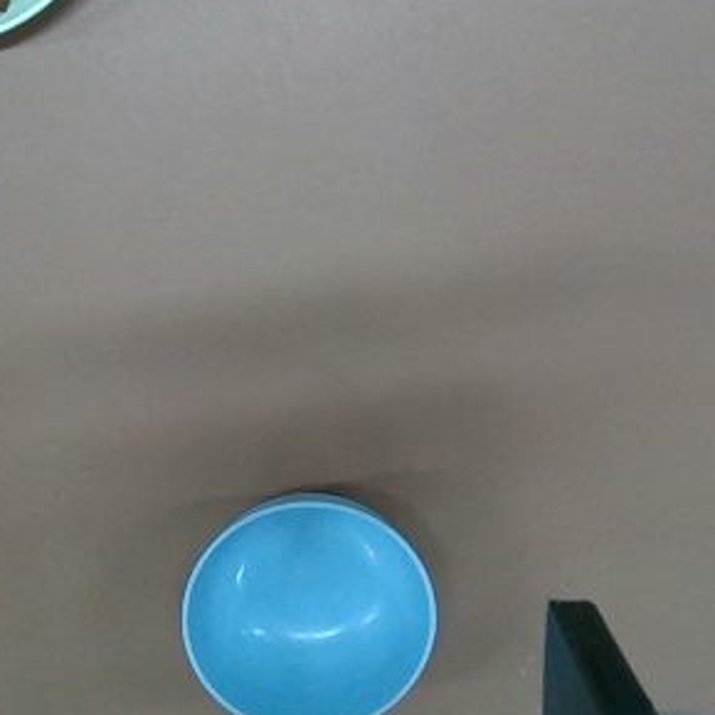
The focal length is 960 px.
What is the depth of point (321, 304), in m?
0.525
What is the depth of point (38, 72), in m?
0.501
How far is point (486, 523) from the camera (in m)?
0.548
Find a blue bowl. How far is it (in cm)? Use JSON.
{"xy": [306, 605], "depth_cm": 54.4}
